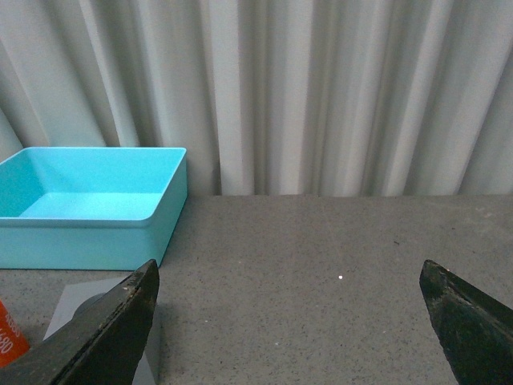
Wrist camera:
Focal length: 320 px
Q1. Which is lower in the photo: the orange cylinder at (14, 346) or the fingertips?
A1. the orange cylinder at (14, 346)

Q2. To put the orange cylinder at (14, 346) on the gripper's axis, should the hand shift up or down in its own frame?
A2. down

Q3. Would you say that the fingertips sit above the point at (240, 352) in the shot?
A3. yes

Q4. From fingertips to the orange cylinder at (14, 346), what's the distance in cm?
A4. 37.5

